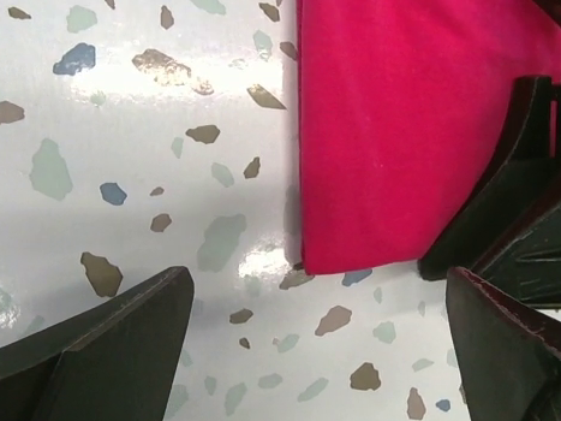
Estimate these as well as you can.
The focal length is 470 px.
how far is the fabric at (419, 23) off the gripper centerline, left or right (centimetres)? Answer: 4.7 cm to the right
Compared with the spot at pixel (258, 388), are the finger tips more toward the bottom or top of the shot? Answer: top
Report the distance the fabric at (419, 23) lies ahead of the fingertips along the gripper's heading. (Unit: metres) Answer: ~0.139 m
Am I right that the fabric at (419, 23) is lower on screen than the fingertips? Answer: no
